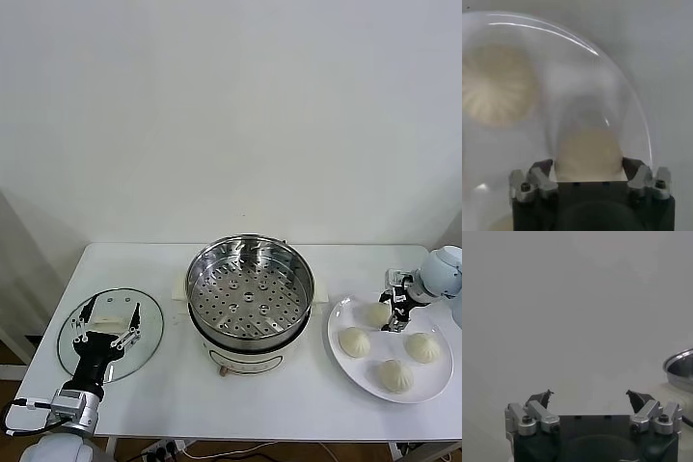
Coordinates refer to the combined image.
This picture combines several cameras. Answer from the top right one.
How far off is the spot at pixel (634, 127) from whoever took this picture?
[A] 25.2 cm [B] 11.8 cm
A
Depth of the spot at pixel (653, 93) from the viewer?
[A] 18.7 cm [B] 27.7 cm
B
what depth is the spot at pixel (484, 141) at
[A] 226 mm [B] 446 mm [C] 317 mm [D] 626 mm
A
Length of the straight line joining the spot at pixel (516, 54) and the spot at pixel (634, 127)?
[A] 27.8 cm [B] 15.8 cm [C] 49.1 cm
B
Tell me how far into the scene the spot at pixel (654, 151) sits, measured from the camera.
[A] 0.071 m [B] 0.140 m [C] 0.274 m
C
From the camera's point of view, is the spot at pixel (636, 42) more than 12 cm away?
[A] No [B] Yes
B
